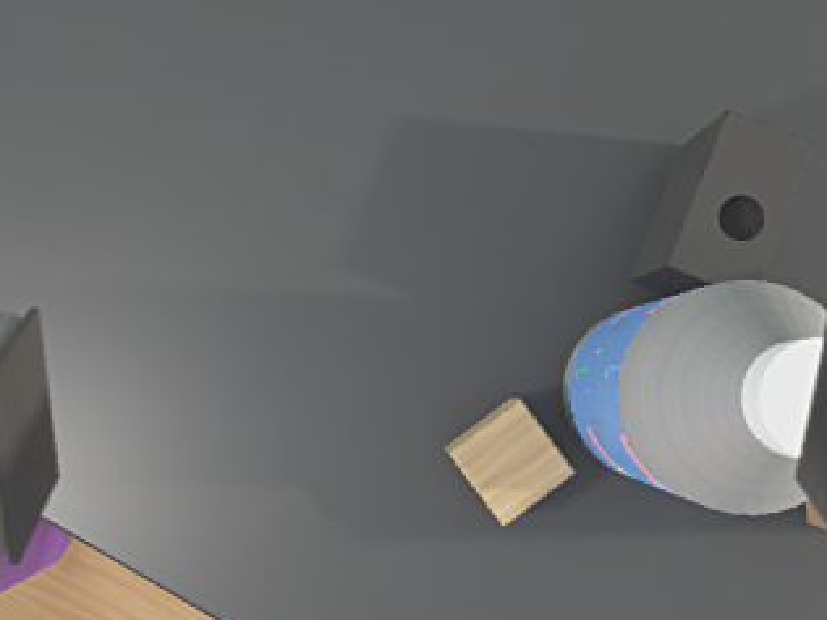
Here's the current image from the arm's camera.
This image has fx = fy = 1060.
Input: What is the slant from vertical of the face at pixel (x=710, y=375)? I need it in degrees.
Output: 32
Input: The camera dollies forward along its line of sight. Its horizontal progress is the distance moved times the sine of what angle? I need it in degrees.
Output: 4
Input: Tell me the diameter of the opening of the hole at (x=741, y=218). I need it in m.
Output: 0.016
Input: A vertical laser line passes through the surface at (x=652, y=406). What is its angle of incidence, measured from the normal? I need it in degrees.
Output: 58
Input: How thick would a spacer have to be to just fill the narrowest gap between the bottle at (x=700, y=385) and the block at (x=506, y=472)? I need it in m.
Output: 0.012
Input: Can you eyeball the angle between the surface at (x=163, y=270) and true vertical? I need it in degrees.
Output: 90
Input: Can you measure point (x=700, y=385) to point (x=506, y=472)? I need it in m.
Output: 0.121
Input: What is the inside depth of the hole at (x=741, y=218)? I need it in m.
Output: 0.010
